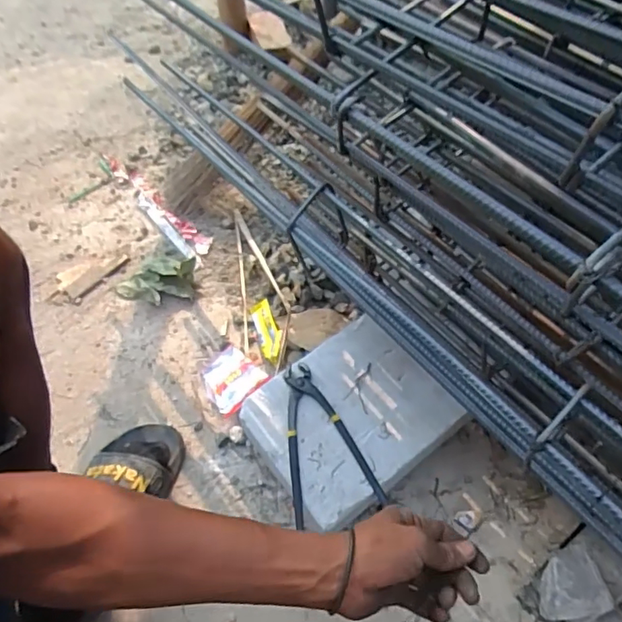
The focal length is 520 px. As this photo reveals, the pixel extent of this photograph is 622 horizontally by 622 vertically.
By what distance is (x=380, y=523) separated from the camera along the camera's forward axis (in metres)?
0.416

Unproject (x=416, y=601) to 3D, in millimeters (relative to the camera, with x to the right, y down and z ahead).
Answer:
(87, 240, 437)

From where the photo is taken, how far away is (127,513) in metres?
0.363

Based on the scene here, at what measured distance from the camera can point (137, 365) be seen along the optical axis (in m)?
0.809

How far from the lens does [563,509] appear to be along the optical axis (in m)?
0.689

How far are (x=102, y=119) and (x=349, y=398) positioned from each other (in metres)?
0.939

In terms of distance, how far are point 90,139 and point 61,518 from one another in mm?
1008

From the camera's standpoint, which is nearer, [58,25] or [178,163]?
[178,163]

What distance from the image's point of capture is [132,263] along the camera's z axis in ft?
3.030

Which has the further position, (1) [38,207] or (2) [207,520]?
(1) [38,207]

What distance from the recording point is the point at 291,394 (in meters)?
0.691

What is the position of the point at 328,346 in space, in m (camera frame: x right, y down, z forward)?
(0.025, 0.050, 0.738)

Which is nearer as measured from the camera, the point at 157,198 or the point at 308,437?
the point at 308,437

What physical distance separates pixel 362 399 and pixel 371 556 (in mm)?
313

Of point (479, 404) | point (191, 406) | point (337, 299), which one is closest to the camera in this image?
point (479, 404)

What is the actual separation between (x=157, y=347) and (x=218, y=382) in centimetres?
12.9

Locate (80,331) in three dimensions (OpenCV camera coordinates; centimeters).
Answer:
(-37.3, 3.3, 84.3)

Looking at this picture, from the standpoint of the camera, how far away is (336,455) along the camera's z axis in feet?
2.138

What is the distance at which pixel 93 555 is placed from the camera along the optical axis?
13.76 inches

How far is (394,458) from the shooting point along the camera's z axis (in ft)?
2.136

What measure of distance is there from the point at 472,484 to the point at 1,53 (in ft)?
5.191

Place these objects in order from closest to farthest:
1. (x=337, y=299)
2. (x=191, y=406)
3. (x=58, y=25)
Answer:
(x=191, y=406) → (x=337, y=299) → (x=58, y=25)

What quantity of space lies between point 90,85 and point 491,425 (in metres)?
1.212
